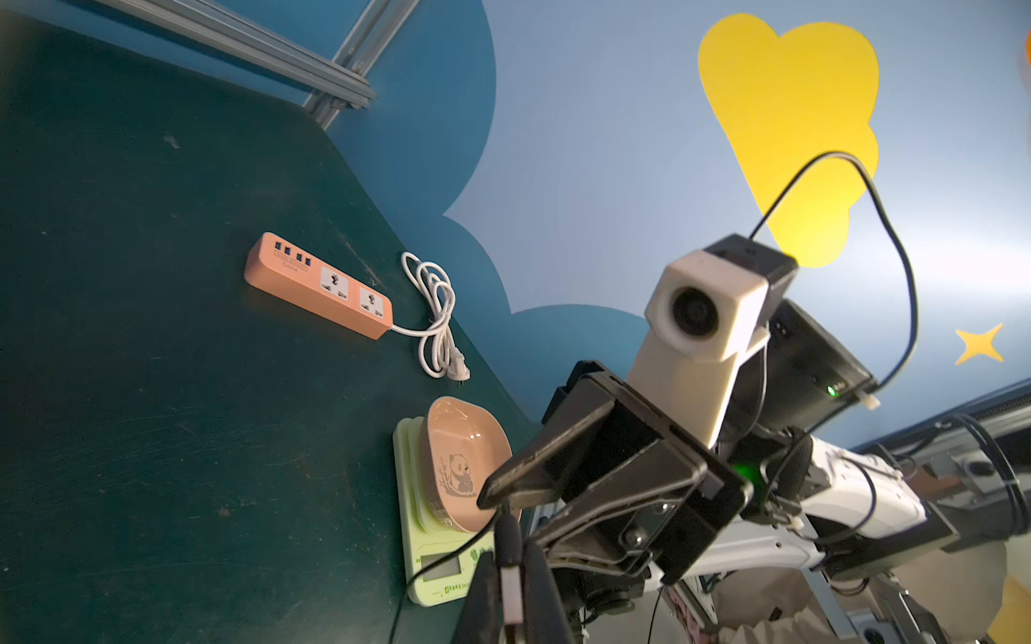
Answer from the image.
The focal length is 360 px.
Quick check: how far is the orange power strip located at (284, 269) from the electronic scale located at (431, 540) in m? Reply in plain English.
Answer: Roughly 0.291 m in a straight line.
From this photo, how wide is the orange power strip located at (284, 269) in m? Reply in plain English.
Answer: Roughly 0.052 m.
